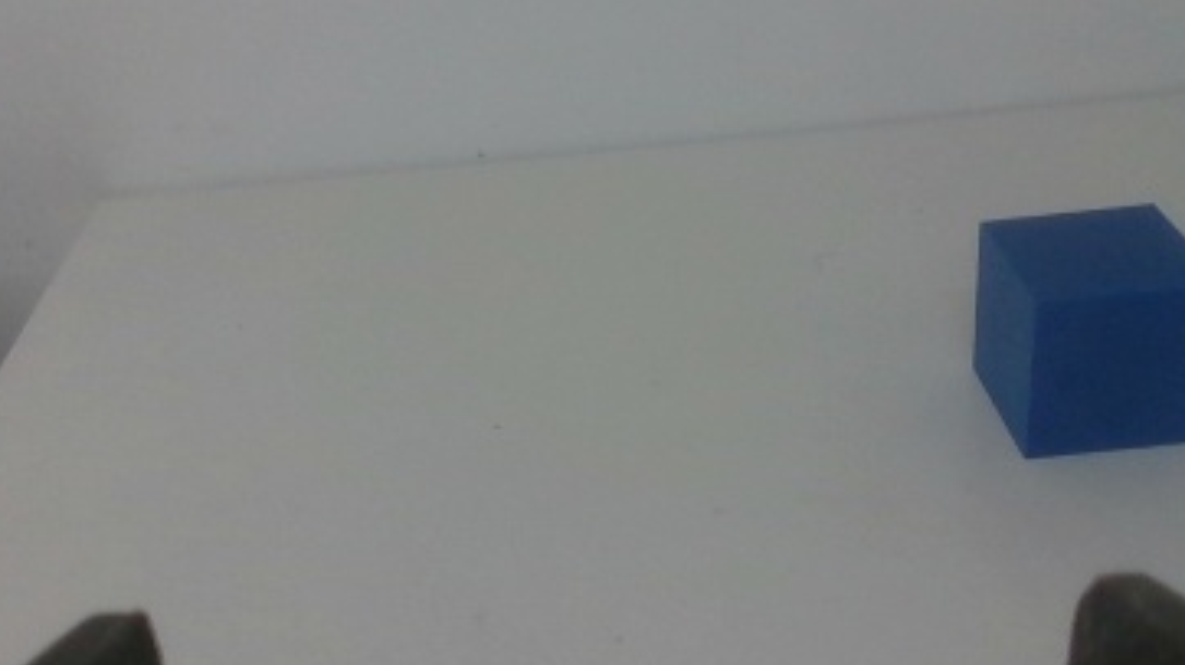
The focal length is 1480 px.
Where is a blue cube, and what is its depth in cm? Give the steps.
Location: (1094, 280)
Endpoints: (1090, 210), (1113, 448)
Size in pixels = √((1113 - 1090)² + (448 - 210)²) = 239 px
Physical size ≈ 6.6 cm
Depth = focal length × physical size / size in pixels = 1480 × 6.6 / 239 = 40.9 cm
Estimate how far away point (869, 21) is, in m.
0.60
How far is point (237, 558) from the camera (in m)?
0.40
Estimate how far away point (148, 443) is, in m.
0.46
